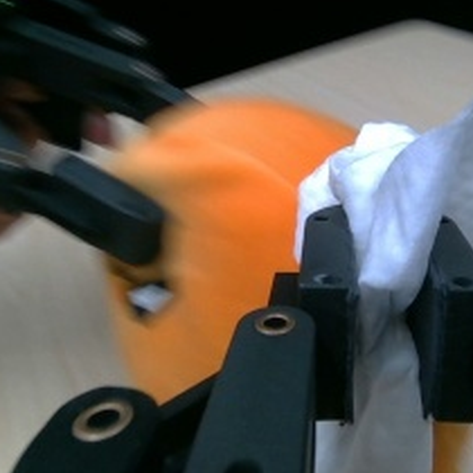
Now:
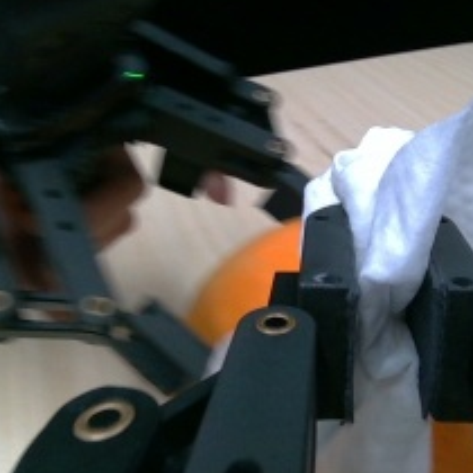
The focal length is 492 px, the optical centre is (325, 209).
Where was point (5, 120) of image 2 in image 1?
moved
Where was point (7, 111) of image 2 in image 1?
moved
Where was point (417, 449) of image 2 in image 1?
moved
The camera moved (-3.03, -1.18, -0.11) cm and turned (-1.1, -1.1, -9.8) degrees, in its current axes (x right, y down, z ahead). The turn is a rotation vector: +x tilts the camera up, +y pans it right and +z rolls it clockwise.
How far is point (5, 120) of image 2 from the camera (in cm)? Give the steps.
In image 1: it moved, so can't triangulate
Depth ≈ 13.5 cm
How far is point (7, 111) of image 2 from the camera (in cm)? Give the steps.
In image 1: it moved, so can't triangulate
Depth ≈ 13.7 cm
